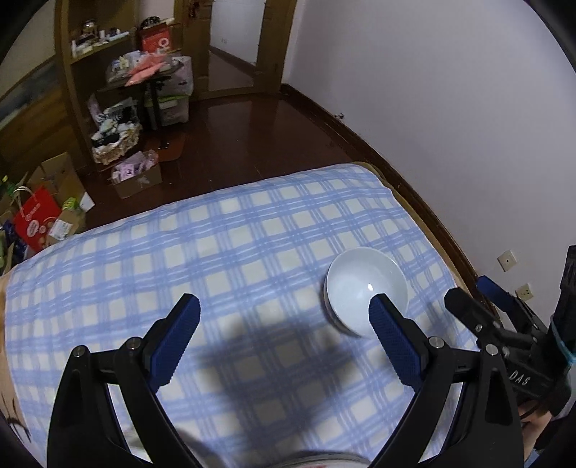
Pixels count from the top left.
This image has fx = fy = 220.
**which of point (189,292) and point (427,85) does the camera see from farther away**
point (427,85)

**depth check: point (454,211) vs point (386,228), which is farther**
point (454,211)

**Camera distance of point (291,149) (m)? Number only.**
1.239

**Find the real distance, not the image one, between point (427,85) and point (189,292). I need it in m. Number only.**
1.215

